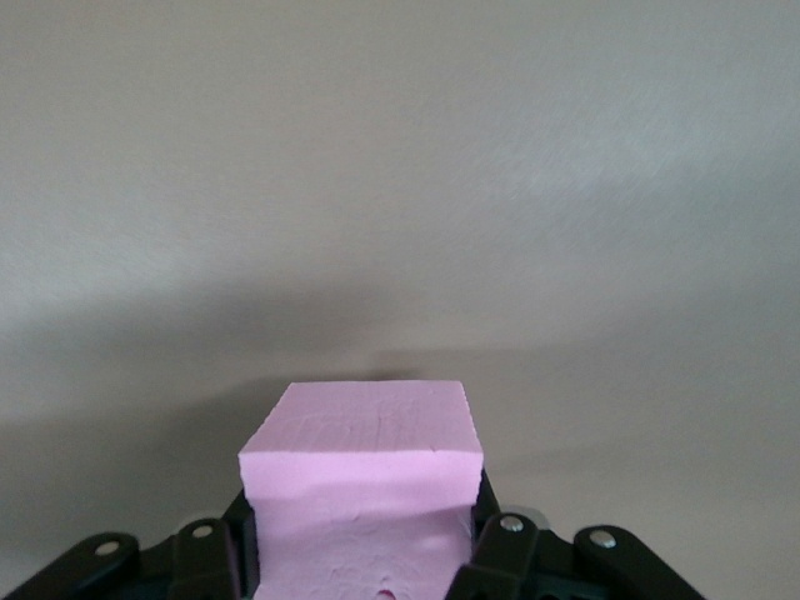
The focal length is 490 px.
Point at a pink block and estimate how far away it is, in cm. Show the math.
Location: (363, 469)
Edge pixels: (245, 490), (476, 490)
Apparent size = 476 − 245 = 231 px
True size ≈ 5.9 cm
Distance = focal length × true size / apparent size = 490 × 5.9 / 231 = 12.5 cm
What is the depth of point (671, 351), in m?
0.23
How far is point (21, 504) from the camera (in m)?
0.24
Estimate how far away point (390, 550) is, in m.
0.12
